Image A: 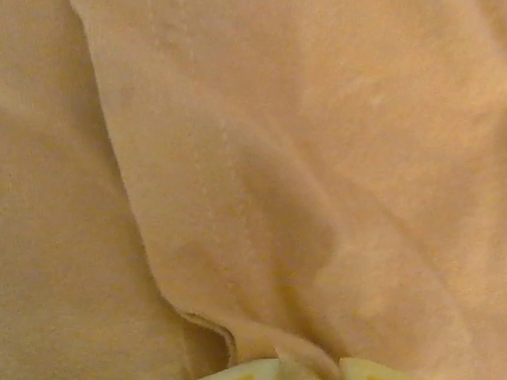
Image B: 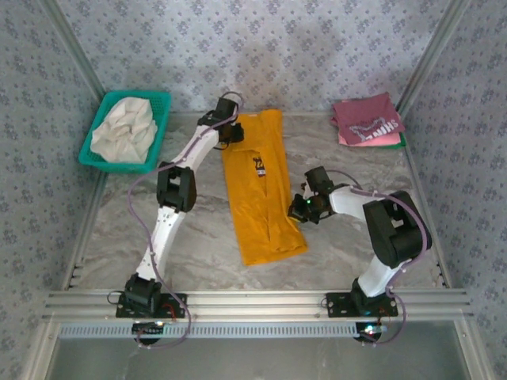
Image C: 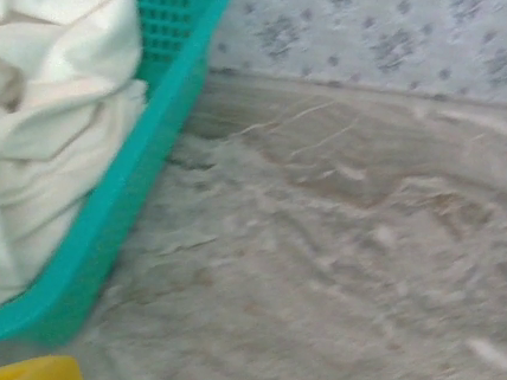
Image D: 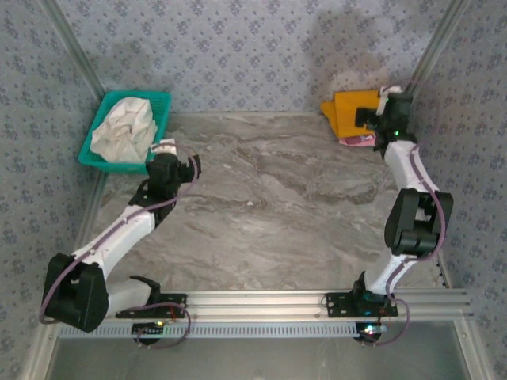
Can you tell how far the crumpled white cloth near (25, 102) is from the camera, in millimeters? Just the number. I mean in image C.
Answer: 364
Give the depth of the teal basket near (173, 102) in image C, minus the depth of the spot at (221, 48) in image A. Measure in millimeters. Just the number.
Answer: 193
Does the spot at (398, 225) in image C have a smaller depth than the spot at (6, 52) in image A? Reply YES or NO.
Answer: NO
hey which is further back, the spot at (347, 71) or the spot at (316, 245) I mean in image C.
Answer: spot at (347, 71)
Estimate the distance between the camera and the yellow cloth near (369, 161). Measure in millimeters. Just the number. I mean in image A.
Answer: 114
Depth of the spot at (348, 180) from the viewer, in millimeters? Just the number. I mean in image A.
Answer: 112
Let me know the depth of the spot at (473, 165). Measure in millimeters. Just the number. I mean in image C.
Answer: 399
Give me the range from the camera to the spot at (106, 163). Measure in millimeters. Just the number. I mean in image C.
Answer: 370
